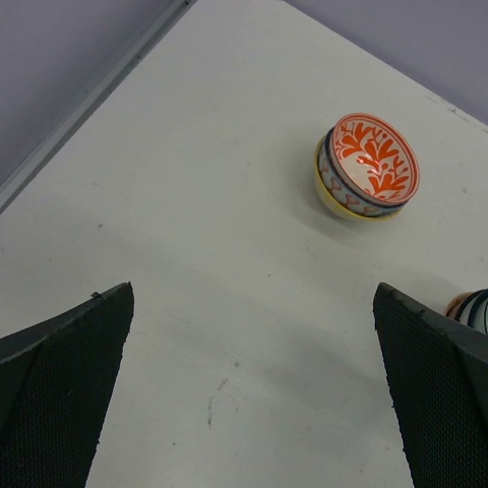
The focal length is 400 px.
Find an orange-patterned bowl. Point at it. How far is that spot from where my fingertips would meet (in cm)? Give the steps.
Where the fingertips would meet: pixel (248, 312), depth ~ 14.8 cm
Orange-patterned bowl: pixel (373, 158), depth ~ 48.0 cm
Ahead = object depth - fingertip depth = 48.0 - 14.8 = 33.2 cm
Right of the fingertips ~ 13.3 cm
Down from the fingertips ~ -13.2 cm
Total distance = sqrt(ahead**2 + right**2 + down**2) = sqrt(33.2**2 + 13.3**2 + (-13.2)**2) = 38.1 cm
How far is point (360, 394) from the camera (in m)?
0.409
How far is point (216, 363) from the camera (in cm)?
37.8
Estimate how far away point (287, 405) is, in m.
0.383
